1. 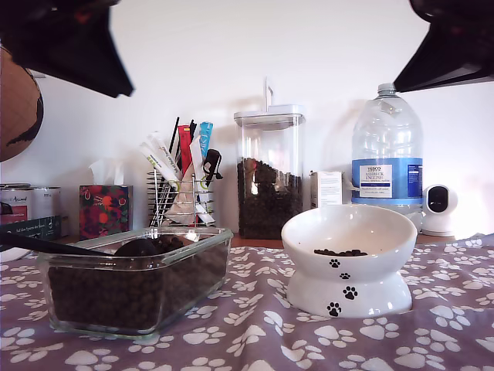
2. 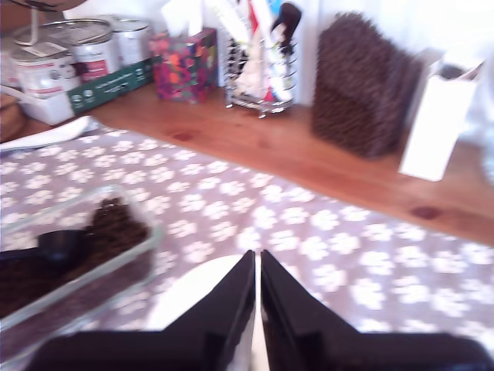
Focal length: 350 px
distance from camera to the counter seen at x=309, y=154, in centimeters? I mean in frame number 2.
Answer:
57.2 centimeters, roughly.
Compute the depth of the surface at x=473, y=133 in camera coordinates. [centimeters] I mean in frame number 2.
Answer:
58.0 centimeters from the camera.
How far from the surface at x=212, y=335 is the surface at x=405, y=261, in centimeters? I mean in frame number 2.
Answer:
That's roughly 37.6 centimeters.
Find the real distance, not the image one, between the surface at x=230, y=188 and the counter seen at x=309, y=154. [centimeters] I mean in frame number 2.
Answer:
Close to 15.5 centimeters.
